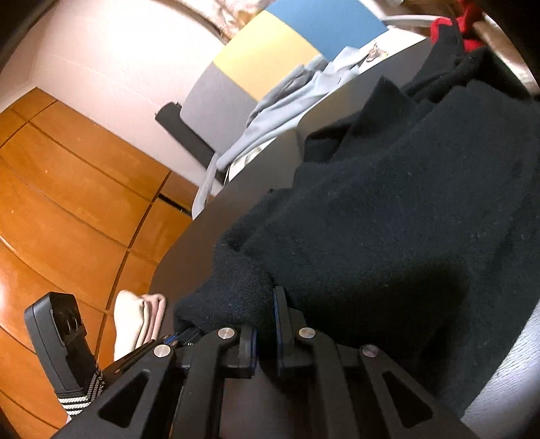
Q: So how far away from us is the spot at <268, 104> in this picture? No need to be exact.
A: Roughly 74 cm from the viewpoint.
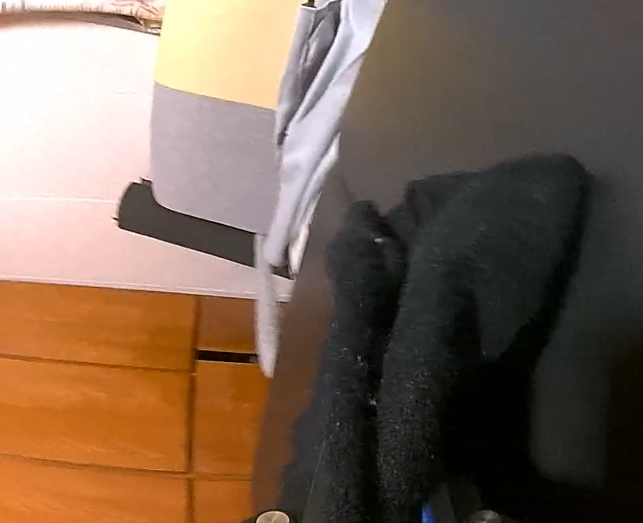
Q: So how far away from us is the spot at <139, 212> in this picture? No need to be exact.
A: Roughly 126 cm from the viewpoint.
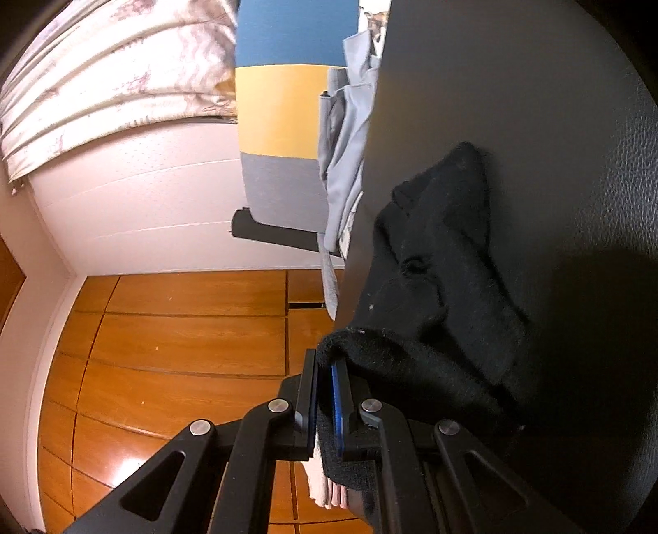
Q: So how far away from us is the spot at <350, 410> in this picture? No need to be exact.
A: Roughly 7 cm from the viewpoint.
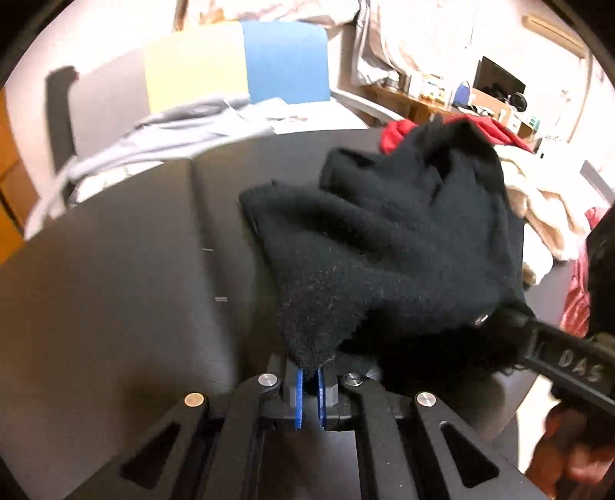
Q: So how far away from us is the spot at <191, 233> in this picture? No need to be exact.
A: Roughly 22 cm from the viewpoint.
